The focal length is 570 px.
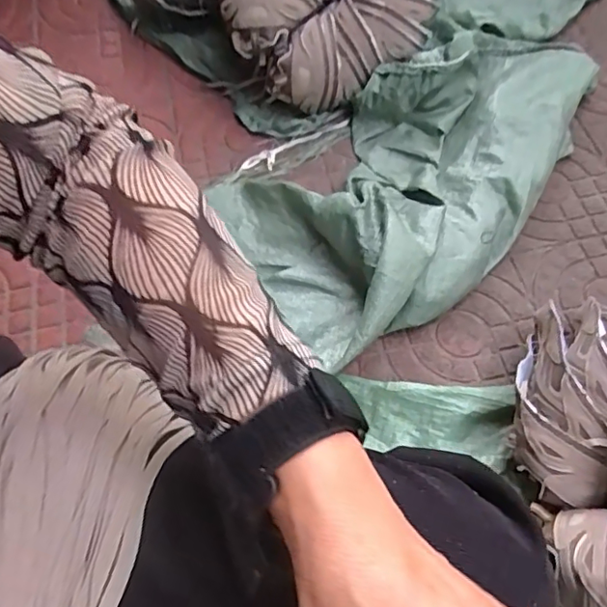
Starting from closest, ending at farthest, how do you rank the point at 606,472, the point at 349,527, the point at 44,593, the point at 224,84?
the point at 349,527
the point at 44,593
the point at 606,472
the point at 224,84

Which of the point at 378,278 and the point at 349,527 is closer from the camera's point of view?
the point at 349,527

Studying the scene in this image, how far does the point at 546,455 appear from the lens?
2.030 feet

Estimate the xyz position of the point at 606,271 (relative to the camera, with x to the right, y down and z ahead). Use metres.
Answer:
(0.498, -0.050, 0.882)

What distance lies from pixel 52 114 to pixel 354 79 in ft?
3.03

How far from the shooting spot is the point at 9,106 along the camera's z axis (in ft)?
0.74

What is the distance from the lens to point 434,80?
40.79 inches

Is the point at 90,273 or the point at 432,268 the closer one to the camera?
the point at 90,273

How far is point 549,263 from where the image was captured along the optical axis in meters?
0.90

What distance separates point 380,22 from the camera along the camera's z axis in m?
1.08

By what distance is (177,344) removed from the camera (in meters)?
0.23

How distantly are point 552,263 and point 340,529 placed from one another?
2.710 ft

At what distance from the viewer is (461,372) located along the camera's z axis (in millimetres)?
815

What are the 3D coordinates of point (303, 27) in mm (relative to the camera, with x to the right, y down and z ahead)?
(8, -485, 1057)

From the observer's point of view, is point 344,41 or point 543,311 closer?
point 543,311

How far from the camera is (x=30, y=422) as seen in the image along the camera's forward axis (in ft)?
1.00

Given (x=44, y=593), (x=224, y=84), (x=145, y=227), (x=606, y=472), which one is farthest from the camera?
(x=224, y=84)

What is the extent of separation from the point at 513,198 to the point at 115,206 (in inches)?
31.70

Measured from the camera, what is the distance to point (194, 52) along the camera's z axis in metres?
1.27

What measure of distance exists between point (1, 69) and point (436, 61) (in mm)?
943

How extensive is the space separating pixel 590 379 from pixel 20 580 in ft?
1.96

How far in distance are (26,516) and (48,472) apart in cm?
2.4

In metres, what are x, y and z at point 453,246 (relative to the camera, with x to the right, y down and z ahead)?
(0.234, -0.085, 0.858)
